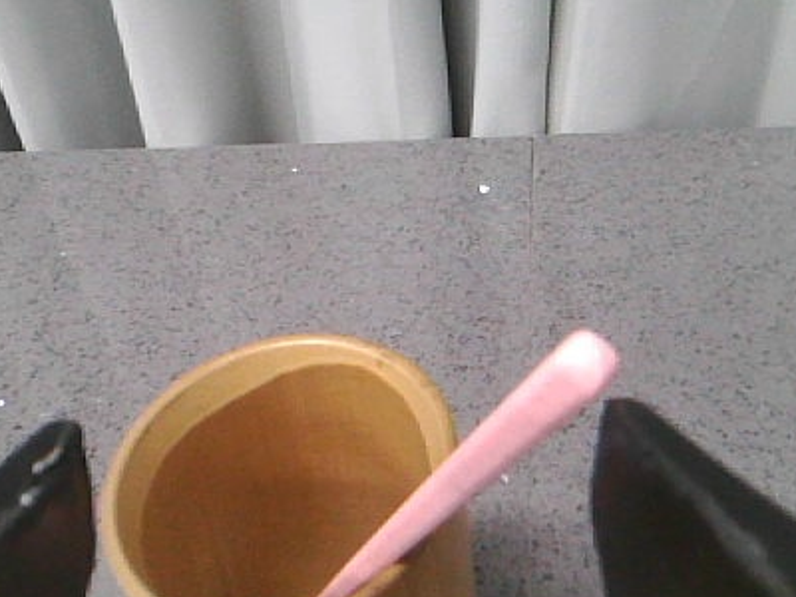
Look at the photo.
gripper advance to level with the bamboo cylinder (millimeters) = 125
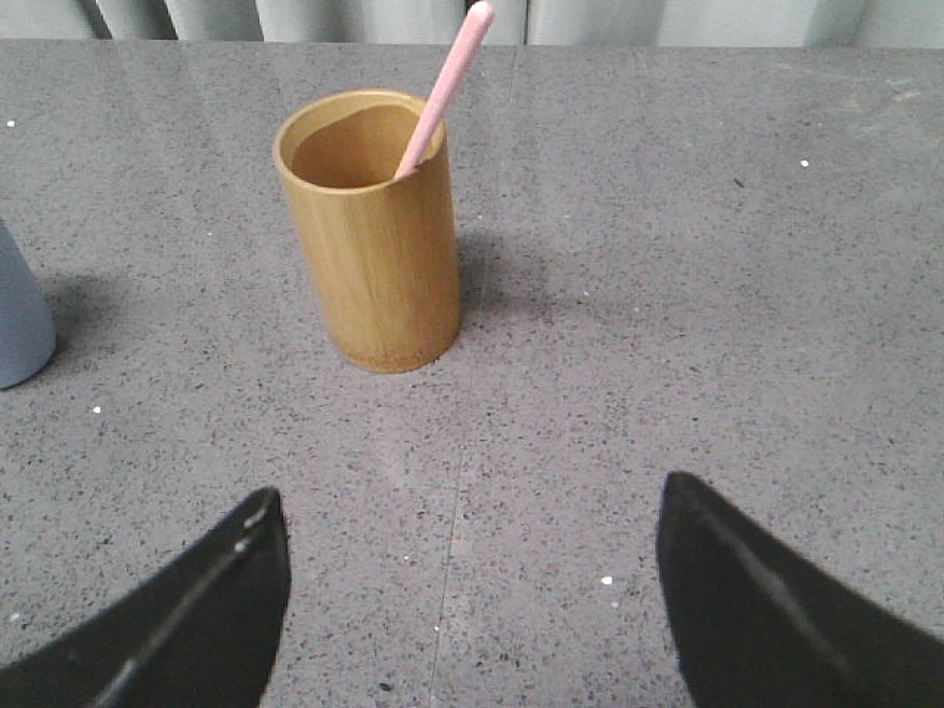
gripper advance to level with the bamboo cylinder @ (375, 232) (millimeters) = 222
